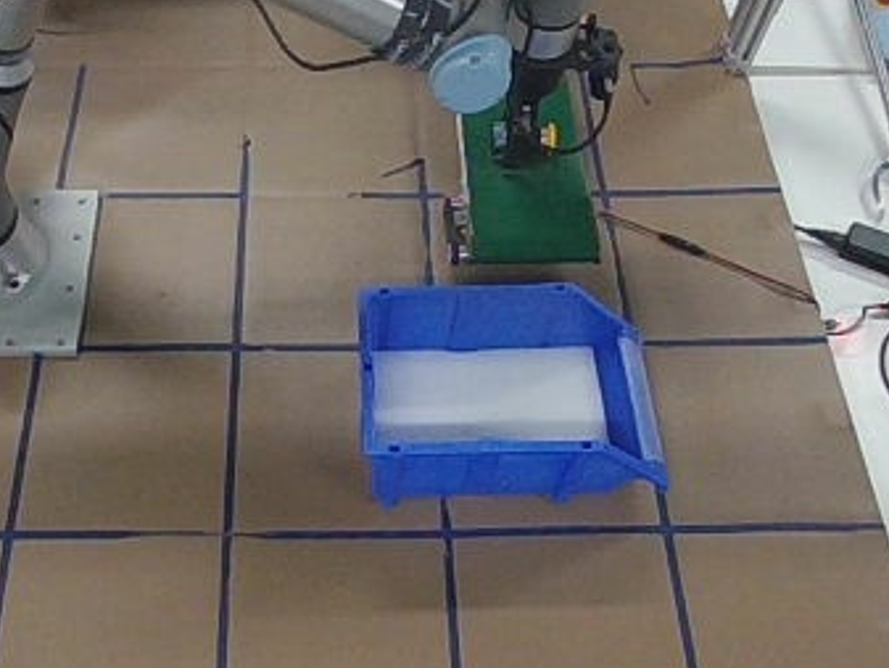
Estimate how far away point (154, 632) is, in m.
1.01
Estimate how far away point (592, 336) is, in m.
1.12
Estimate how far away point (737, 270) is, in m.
1.23
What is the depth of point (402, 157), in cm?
133.1
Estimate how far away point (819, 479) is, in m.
1.08
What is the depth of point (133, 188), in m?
1.31
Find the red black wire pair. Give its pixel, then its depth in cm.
(687, 249), 124.4 cm
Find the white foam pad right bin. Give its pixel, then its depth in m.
(423, 394), 1.114 m
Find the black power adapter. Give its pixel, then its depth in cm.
(874, 244), 132.7 cm
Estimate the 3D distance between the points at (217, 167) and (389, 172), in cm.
23.3
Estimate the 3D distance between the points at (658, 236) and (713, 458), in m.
0.32
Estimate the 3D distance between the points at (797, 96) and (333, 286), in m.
0.82
